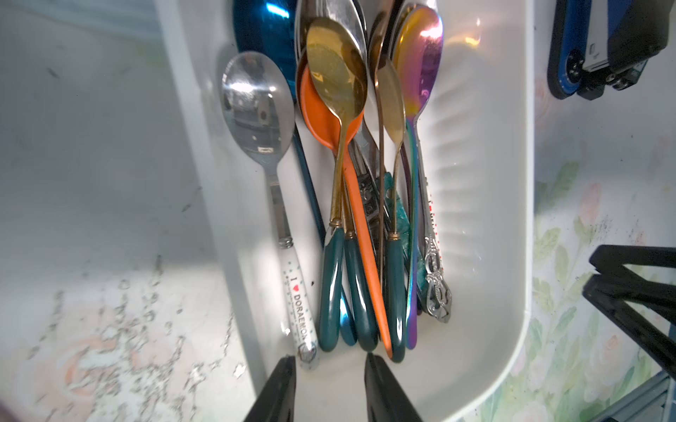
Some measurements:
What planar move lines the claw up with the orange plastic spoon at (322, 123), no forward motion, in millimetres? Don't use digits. Five millimetres left, seventy-five millimetres up.
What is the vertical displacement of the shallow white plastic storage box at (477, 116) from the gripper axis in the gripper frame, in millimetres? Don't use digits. Seventy-seven millimetres up.
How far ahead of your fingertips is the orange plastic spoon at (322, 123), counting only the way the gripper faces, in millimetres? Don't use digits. Seventy-five millimetres.
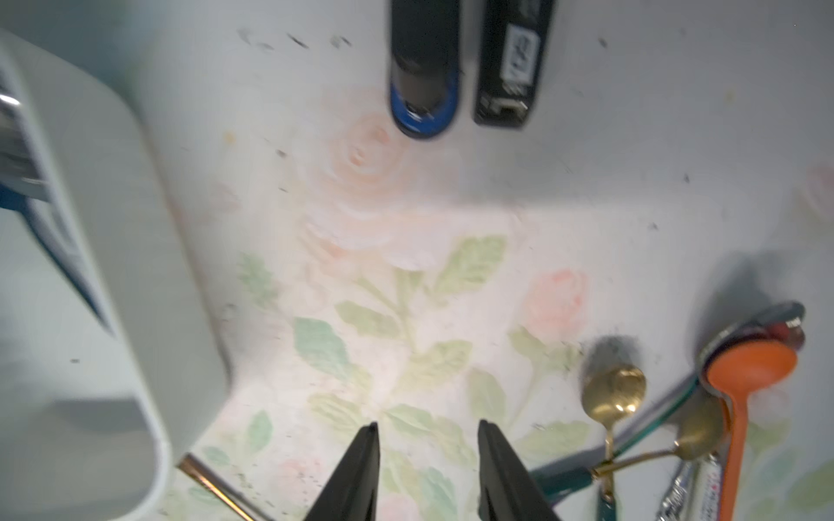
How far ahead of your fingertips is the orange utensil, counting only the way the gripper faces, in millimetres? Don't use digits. Seventy-five millimetres.
